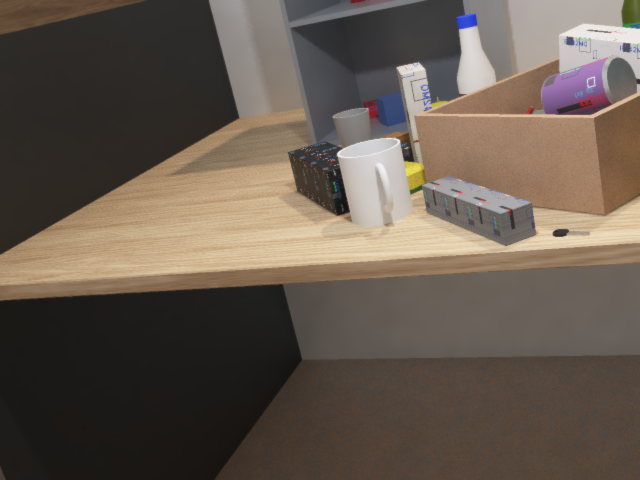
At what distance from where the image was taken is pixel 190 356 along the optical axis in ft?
6.434

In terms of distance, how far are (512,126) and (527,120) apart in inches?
1.05

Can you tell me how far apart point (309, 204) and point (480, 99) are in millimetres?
315

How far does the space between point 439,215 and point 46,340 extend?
0.841 m

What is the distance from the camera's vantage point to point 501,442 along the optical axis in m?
1.896

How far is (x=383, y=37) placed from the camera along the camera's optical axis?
1830mm

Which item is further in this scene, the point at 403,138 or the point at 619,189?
the point at 403,138

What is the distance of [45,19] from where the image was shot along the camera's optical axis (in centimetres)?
488.2

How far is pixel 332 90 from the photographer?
1766mm

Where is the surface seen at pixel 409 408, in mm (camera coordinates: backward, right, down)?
(-2122, 237, 446)

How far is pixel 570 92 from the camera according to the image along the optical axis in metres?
1.100

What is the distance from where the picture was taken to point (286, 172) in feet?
5.049

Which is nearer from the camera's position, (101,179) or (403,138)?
(403,138)

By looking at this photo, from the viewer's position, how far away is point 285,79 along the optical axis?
7.136 feet

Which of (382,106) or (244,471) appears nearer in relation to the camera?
(382,106)

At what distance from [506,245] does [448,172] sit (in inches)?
9.11

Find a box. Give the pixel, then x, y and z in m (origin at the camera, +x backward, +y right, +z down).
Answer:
[480, 210], at (-0.978, 0.196, -0.036)

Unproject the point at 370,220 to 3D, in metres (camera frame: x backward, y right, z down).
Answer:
(-1.126, 0.071, -0.027)
